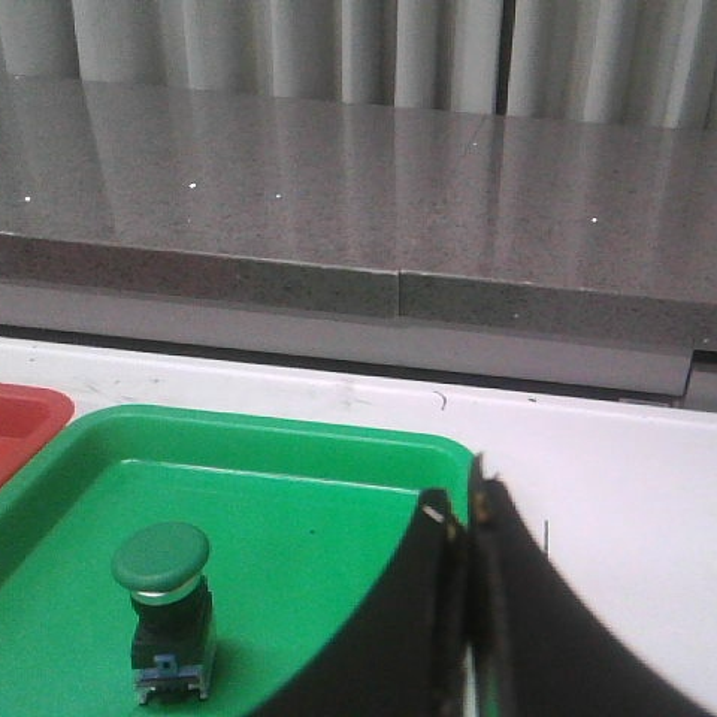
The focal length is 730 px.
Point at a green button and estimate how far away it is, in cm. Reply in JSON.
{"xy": [165, 553], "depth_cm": 30.2}
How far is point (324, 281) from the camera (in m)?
0.552
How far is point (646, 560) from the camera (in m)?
0.423
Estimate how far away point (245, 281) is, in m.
0.562
